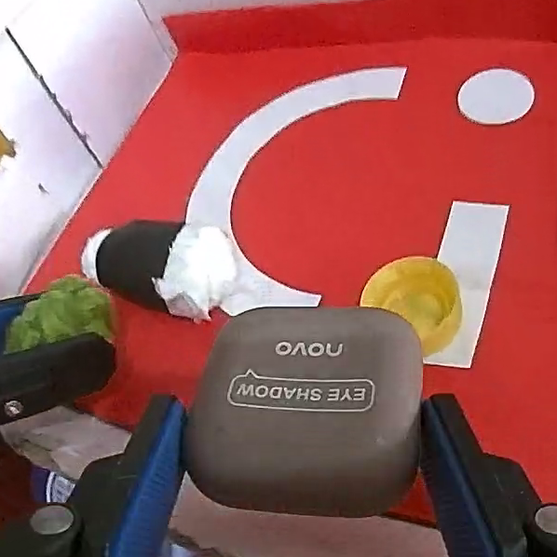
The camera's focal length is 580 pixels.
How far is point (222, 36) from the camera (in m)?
0.287
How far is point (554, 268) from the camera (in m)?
0.170
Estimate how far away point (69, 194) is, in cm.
26.2
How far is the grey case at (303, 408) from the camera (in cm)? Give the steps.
Physical size ≈ 4.5 cm
Opposite edges: (194, 402), (417, 416)
Size in pixels = √((417 − 194)² + (416 − 402)²) = 223 px
Distance from the camera = focal length × physical size / size in pixels = 580 × 4.5 / 223 = 11.7 cm
